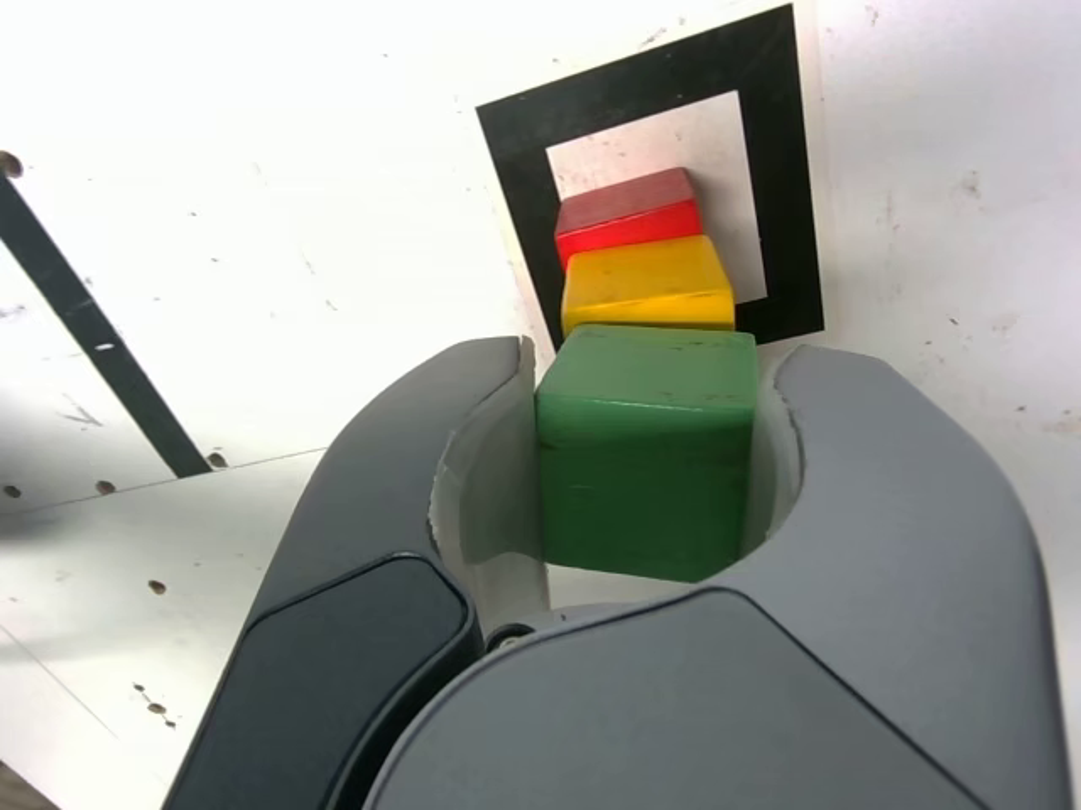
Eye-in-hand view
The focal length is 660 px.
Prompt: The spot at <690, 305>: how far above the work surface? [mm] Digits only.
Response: 80

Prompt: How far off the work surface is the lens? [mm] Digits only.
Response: 225

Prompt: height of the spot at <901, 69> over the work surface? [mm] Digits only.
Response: 0

